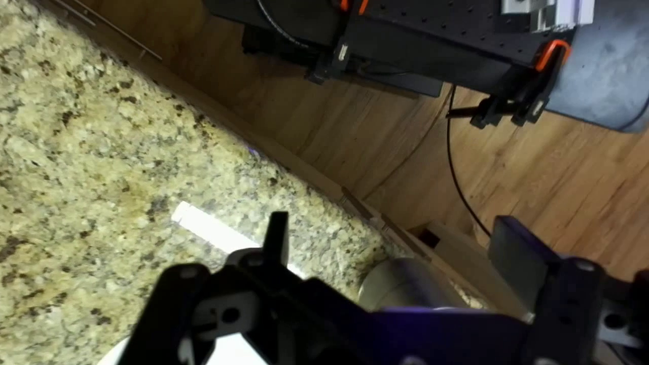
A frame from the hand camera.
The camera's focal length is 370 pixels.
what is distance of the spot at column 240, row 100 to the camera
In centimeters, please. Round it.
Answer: Close to 119 cm.
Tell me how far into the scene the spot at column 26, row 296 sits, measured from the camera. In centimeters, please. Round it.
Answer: It's about 33 cm away.
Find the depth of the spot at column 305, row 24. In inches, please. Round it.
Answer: Roughly 18 in.
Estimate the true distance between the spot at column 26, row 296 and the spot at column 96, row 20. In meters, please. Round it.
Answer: About 1.05 m.
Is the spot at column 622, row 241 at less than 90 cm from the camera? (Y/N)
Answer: N
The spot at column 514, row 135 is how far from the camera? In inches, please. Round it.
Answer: Depth: 52 in.
